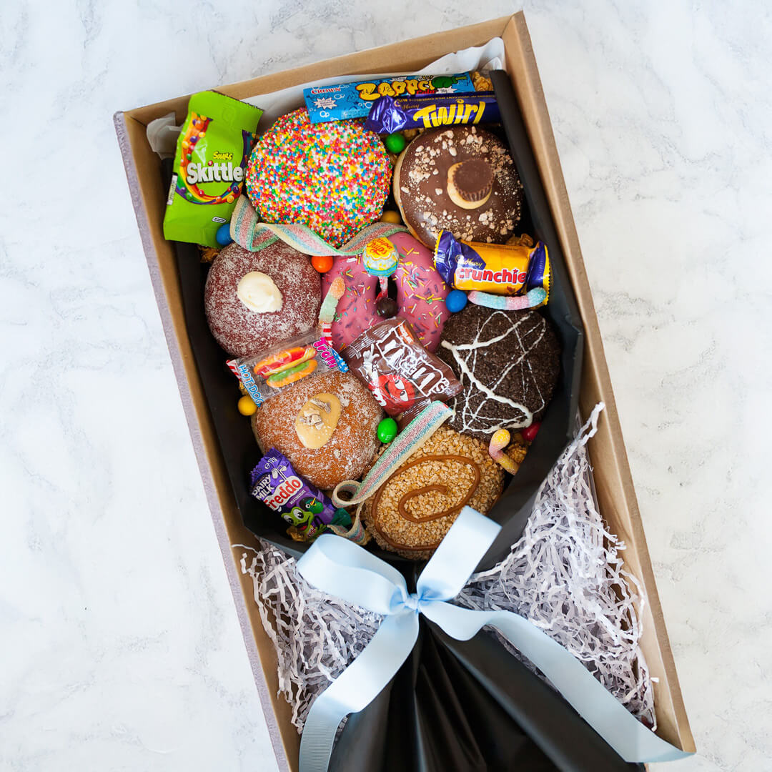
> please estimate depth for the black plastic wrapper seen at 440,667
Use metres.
0.700 metres
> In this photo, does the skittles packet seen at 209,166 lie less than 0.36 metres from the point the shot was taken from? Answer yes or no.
no
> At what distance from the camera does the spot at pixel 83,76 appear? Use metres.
0.830 metres
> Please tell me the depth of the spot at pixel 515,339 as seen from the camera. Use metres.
0.726 metres
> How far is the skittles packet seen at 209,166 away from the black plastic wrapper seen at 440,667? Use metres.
0.391 metres
